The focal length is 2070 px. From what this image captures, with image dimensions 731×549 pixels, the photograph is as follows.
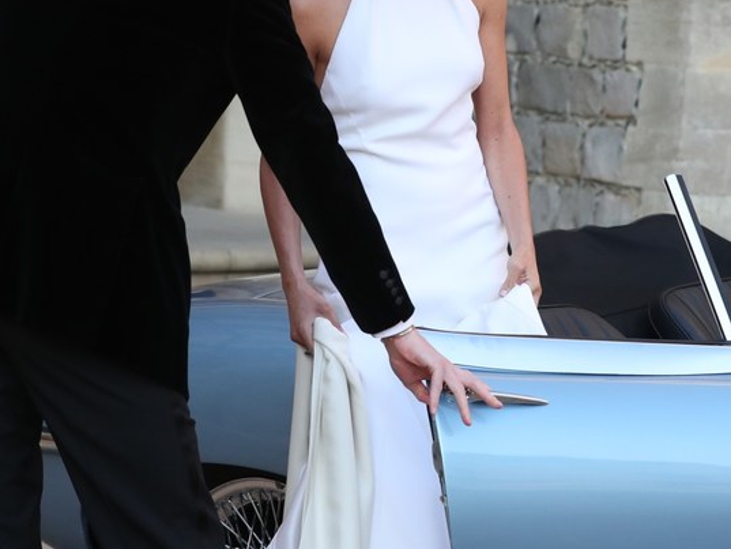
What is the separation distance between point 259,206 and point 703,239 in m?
5.94

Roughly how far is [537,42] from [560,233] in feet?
13.7

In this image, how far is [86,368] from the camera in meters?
3.12

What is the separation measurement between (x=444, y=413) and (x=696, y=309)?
0.88 metres

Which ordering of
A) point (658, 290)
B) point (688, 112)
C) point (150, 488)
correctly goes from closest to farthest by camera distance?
point (150, 488) < point (658, 290) < point (688, 112)

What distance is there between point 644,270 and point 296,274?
3.48 ft

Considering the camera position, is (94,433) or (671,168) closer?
(94,433)

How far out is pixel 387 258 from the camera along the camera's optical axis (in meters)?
3.15

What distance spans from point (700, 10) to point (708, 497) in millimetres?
4759

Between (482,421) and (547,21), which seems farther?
(547,21)

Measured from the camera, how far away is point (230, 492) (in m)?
4.21

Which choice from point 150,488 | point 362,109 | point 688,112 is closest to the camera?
point 150,488

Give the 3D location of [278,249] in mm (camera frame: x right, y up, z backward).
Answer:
(-156, 44, -3755)

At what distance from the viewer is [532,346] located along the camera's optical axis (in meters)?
3.47

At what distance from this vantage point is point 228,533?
426cm

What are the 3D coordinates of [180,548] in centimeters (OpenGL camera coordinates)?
(-28, -41, -315)

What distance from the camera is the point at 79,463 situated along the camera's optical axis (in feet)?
10.4

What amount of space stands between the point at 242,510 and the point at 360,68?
1033mm

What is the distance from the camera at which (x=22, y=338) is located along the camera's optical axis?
314cm

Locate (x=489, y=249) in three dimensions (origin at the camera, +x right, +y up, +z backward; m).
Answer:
(0.23, 0.05, -3.83)

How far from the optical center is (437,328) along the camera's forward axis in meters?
3.62

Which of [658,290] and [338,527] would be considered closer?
[338,527]

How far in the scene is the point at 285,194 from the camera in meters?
3.39
